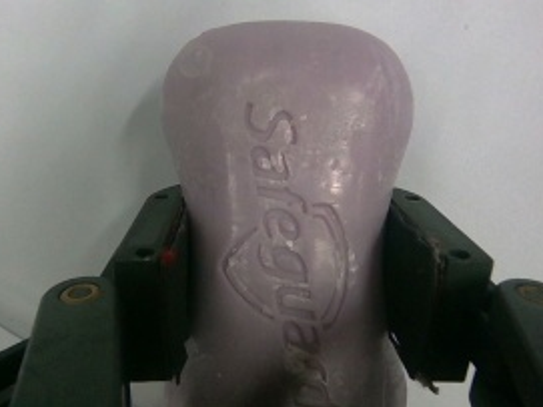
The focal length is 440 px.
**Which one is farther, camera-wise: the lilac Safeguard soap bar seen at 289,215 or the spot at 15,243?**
I'd go with the spot at 15,243.

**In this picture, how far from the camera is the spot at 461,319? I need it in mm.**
About 73 millimetres from the camera.

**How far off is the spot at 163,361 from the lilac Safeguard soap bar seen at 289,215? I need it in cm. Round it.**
~3 centimetres

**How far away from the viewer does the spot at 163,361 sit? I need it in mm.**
The camera is 73 millimetres from the spot at 163,361.

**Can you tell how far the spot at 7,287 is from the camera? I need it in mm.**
It's 115 millimetres away.

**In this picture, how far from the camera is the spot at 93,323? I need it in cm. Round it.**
I'd say 6 centimetres.

